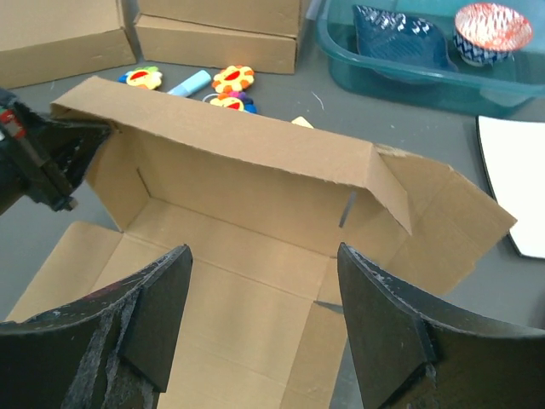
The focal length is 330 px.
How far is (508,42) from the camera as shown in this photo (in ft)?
1.677

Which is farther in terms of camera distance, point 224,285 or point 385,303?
point 224,285

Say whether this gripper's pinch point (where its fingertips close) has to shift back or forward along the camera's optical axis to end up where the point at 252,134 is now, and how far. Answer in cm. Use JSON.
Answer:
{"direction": "forward", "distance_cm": 11.4}

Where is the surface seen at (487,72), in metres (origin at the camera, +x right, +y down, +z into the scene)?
(0.349, -0.218, 0.535)

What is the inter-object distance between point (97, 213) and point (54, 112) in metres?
0.192

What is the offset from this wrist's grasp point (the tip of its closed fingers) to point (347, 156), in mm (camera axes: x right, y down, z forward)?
(60, -59, 104)

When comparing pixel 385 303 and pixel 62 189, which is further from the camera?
pixel 62 189

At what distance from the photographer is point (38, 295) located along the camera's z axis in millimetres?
387

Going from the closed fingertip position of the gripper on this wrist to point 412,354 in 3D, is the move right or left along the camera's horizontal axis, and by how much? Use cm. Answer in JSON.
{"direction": "right", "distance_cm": 3.5}

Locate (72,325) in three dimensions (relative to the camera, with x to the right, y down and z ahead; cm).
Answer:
(-3.9, 2.3, 6.5)

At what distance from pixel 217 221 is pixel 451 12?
1.774 feet

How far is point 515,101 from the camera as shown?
1.517 ft

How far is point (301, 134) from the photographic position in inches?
10.46

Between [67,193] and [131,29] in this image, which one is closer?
[67,193]

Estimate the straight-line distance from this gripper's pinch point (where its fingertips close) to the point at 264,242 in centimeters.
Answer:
27.1

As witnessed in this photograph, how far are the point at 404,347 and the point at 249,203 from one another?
1.012 ft

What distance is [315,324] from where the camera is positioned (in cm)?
37.3

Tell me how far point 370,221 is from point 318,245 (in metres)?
0.086

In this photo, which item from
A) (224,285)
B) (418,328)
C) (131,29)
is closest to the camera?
(418,328)

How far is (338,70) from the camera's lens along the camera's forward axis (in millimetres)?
513

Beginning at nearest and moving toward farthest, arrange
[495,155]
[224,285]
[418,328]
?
[418,328] → [224,285] → [495,155]

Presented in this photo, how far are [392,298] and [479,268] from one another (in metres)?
0.382

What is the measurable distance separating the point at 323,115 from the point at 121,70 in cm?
35.1

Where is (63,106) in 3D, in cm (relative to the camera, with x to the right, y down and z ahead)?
(-17.1, -8.2, 27.0)

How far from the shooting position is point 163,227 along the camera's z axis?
0.429 m

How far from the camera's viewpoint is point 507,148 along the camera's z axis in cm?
46.2

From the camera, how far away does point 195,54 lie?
1.798 ft
